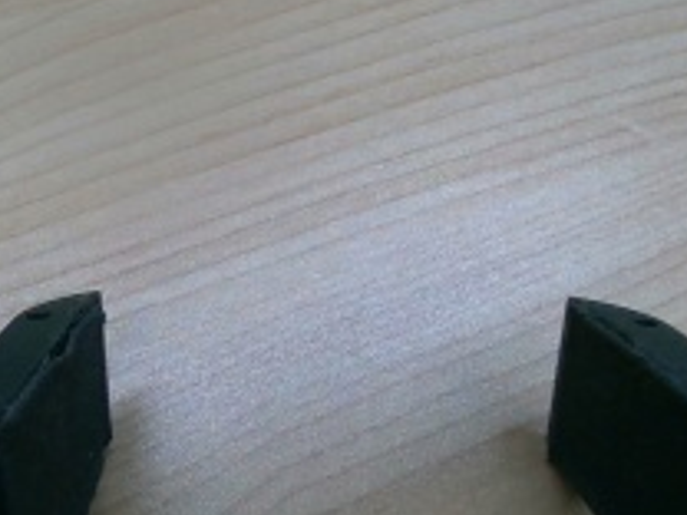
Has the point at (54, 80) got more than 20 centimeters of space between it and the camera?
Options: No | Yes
No
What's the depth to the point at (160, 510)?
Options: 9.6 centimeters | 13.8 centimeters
9.6 centimeters
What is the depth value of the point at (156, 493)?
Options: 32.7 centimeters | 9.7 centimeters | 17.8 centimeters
9.7 centimeters
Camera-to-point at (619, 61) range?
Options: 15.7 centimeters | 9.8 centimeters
15.7 centimeters
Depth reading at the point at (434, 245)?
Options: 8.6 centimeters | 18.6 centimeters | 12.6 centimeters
12.6 centimeters
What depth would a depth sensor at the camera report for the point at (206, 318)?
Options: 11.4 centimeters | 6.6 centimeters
11.4 centimeters
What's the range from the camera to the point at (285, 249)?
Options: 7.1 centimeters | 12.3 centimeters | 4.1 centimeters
12.3 centimeters
